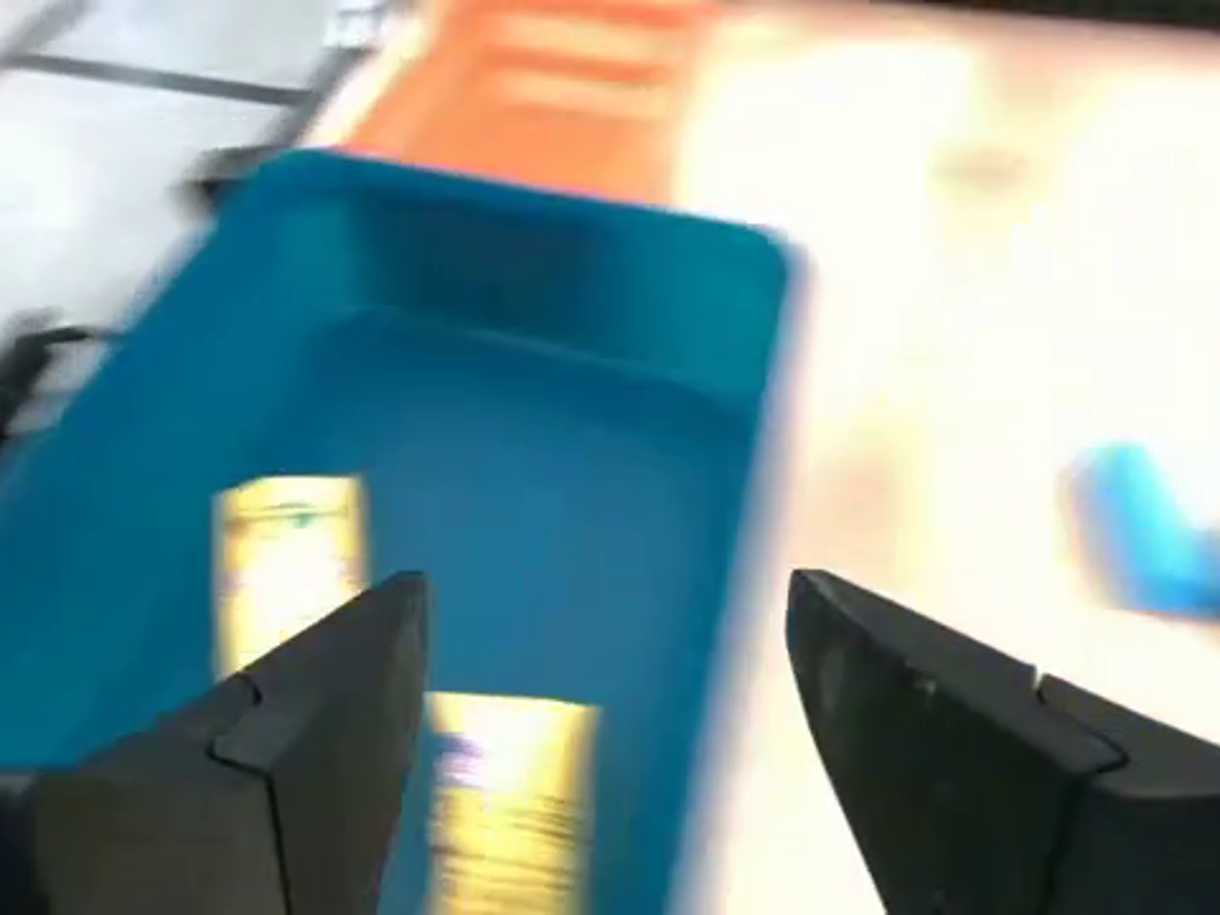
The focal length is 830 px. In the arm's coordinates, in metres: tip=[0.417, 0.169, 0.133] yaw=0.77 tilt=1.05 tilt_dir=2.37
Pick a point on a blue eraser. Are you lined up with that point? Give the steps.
Blue eraser: at (1165, 557)
Going straight down, the gripper lands at: (601, 862)
Error right in the image ≈ 0.173 m
Error up in the image ≈ 0.078 m
Image right, in the arm's axes = (cos(yaw), sin(yaw)) = (cos(0.77), sin(0.77)) = (0.718, 0.696)
Image up, in the arm's axes = (-sin(yaw), cos(yaw)) = (-0.696, 0.718)
Move = error right × image right + error up × image up = 0.173 × (0.718, 0.696) + 0.078 × (-0.696, 0.718) = (0.070, 0.176) m
Target = tip + move = (0.417, 0.169) + (0.070, 0.176) = (0.487, 0.345) m
Length of the move = √(0.070² + 0.176²) = 0.189 m
Lined up (within 0.02 m)? 0.189 ≥ 0.02, so no
